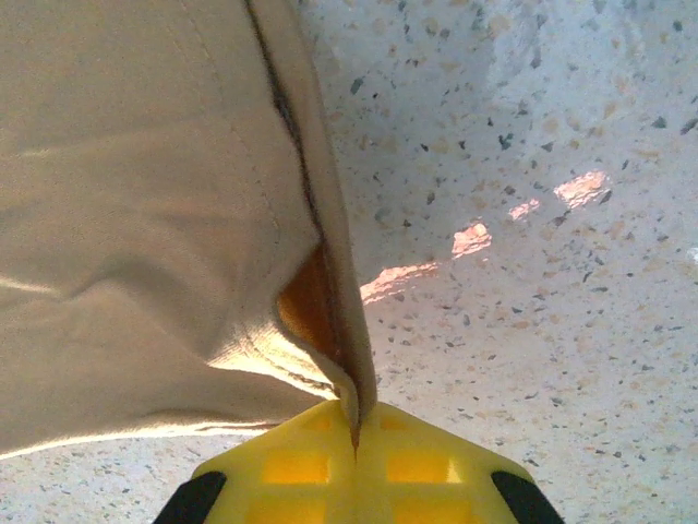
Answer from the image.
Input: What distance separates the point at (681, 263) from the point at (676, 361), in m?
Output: 0.033
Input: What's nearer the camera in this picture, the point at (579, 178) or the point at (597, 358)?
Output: point at (579, 178)
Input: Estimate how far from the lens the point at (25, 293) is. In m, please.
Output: 0.128
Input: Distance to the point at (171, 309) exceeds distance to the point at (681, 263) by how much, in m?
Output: 0.022
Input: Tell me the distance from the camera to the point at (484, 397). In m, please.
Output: 0.134
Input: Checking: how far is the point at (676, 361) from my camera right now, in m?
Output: 0.118
